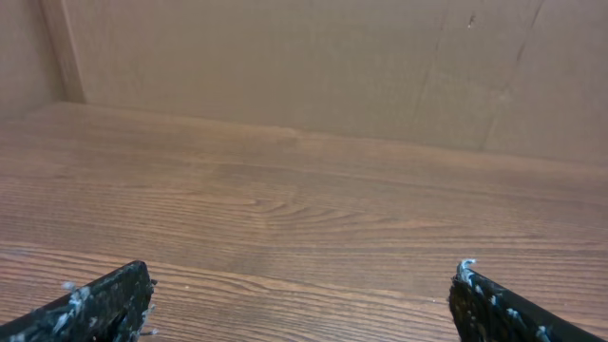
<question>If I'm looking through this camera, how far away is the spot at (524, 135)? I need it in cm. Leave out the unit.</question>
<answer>60</answer>
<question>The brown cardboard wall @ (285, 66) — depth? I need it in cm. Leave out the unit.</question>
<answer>57</answer>
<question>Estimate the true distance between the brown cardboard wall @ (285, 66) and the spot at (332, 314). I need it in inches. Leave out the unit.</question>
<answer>17</answer>
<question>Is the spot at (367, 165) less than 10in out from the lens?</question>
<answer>No.</answer>
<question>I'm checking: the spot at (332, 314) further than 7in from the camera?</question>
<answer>Yes.</answer>
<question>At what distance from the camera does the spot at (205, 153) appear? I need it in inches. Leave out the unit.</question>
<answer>20</answer>
